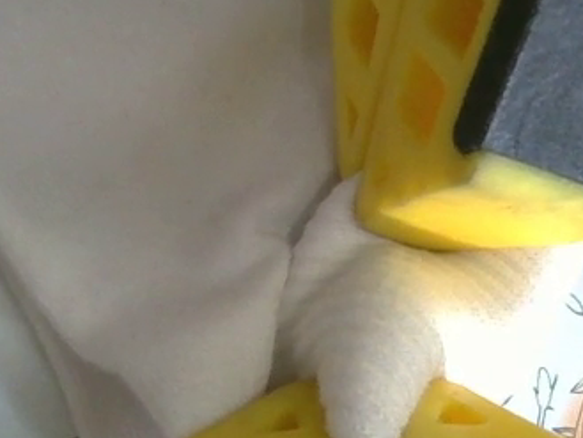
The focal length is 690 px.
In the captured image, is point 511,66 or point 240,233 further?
point 240,233

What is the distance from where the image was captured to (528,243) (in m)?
0.090

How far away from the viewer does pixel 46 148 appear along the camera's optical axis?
9.9 cm

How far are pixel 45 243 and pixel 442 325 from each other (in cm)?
5.4

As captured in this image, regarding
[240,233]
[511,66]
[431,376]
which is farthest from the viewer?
[240,233]

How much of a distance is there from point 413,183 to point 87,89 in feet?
0.169

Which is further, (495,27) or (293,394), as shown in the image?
(293,394)

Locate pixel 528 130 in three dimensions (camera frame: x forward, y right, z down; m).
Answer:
(0.067, 0.024, -0.009)

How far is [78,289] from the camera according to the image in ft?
0.320

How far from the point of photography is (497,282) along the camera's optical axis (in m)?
0.095

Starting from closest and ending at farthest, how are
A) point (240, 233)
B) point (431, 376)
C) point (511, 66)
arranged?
point (511, 66)
point (431, 376)
point (240, 233)

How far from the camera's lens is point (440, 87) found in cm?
8.0

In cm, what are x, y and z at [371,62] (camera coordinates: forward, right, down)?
(9.3, 1.1, -2.1)

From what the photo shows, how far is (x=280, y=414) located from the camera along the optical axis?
0.083 meters

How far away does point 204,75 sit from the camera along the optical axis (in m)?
0.111

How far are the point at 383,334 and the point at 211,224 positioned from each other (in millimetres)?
34

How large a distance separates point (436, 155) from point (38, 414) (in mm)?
65

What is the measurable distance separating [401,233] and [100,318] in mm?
43

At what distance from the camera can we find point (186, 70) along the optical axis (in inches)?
4.31

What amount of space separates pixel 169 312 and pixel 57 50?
0.041 metres

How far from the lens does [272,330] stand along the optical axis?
0.095 meters

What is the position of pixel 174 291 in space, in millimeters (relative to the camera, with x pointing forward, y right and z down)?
(100, -16, 10)

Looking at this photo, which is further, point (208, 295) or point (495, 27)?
point (208, 295)
